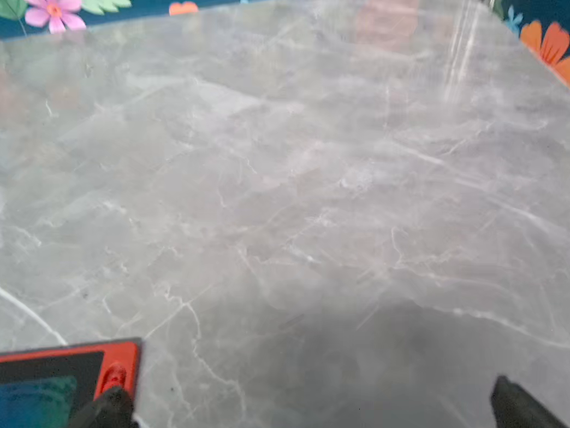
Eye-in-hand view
Prompt: between the spot at pixel x=262, y=236 and the spot at pixel x=253, y=343 which is further from camera
Response: The spot at pixel x=262, y=236.

Prompt: Could you estimate how much farther the spot at pixel x=276, y=56 is from the camera than the spot at pixel x=156, y=254?
Response: About 0.114 metres further away.

Prompt: Checking: how far is the spot at pixel x=566, y=28 from my camera right now?
Response: Roughly 0.308 metres.

Prompt: Depth of the spot at pixel x=150, y=330 from the viewer?
Response: The depth is 0.187 metres.

Prompt: How far into the scene is the spot at pixel x=224, y=7, counting from the camera?
Response: 0.394 metres.

Prompt: Judging from the image, how far is the spot at pixel x=253, y=343 from the spot at pixel x=262, y=236?
Response: It's about 0.058 metres.

